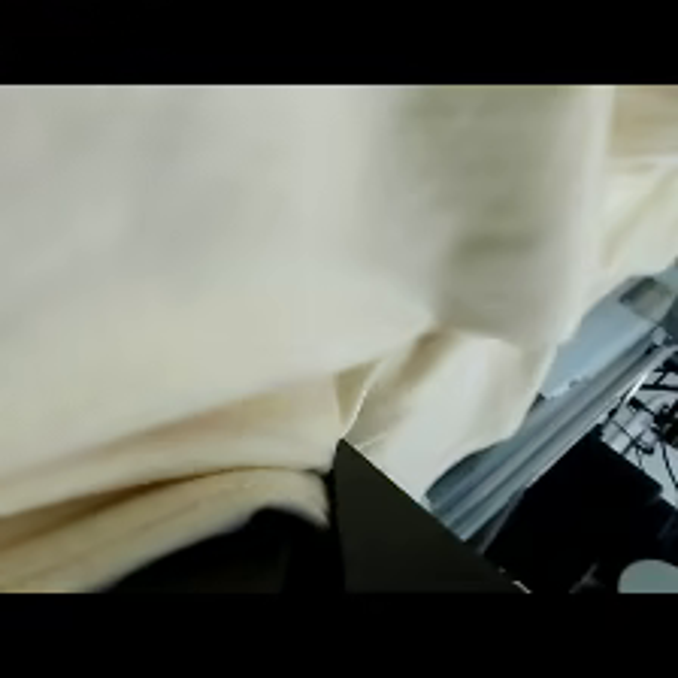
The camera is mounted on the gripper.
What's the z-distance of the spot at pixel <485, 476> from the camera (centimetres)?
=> 51.6 cm.
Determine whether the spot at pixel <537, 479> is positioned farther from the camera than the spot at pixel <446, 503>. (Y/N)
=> Y.
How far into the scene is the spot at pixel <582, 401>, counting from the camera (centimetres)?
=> 59.0 cm.
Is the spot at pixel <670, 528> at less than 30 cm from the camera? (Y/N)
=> N.
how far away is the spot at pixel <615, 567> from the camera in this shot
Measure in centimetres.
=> 53.7 cm.
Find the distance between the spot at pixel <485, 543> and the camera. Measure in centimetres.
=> 59.0 cm.
